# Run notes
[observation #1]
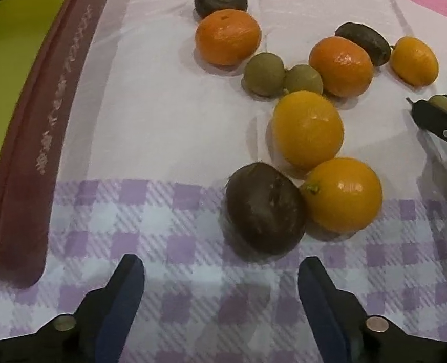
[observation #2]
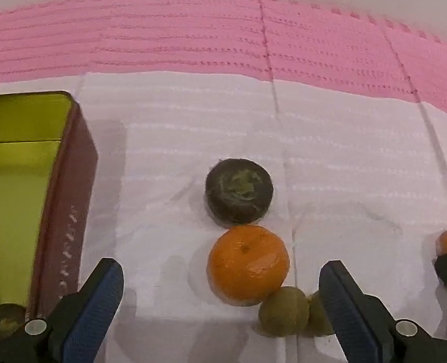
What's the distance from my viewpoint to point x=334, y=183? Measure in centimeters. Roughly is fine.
20 centimetres.
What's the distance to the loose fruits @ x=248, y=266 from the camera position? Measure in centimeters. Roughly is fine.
14 centimetres.
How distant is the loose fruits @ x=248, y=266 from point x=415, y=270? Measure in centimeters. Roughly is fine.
12 centimetres.
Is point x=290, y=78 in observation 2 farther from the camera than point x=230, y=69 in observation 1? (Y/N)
Y.
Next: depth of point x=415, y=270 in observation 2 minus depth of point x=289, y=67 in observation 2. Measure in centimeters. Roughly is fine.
-8 centimetres.
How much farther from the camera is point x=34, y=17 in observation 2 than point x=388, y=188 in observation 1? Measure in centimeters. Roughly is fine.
11 centimetres.
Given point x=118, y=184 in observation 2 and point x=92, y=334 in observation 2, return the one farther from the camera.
Point x=118, y=184 in observation 2.
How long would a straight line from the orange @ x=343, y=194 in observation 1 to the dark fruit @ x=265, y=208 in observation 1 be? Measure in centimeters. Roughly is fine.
4 centimetres.
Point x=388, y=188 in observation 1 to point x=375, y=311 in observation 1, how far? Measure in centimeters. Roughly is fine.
7 centimetres.
